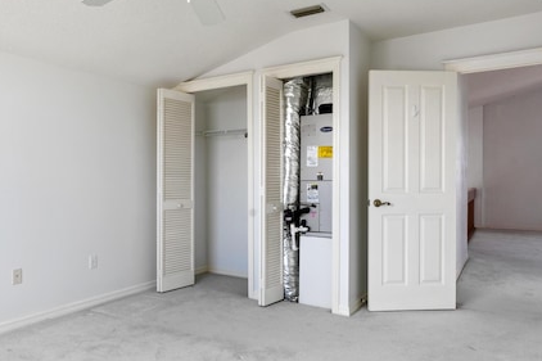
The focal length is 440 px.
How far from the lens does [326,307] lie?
3.90 m

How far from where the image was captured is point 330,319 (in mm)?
3608

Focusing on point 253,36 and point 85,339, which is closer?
point 85,339

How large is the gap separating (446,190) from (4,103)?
364cm

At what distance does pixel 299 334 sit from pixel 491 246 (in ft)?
17.6

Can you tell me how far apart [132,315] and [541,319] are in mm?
3249

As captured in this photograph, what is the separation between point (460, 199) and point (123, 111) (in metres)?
3.86

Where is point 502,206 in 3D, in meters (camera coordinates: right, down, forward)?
(4.90, 0.54, 9.97)

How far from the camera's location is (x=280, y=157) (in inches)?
164

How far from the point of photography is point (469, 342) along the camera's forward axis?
10.4 ft

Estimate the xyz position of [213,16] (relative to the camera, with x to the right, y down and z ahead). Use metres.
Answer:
(-0.30, -0.84, 2.23)

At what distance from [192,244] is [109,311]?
1.20 meters

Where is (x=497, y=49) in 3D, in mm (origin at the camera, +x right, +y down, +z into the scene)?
(1878, -1099, 3884)

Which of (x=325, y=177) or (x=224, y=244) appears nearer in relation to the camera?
(x=325, y=177)

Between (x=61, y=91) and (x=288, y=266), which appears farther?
(x=288, y=266)

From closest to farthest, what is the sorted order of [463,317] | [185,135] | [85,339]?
[85,339]
[463,317]
[185,135]

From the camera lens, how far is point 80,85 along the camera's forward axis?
3680mm

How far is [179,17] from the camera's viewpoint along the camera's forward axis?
329cm

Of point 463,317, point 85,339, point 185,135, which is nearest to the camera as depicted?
point 85,339

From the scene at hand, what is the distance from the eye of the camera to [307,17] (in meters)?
3.69

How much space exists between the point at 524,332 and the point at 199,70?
349cm

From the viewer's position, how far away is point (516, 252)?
6.88 meters

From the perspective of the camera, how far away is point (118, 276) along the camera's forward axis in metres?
4.09
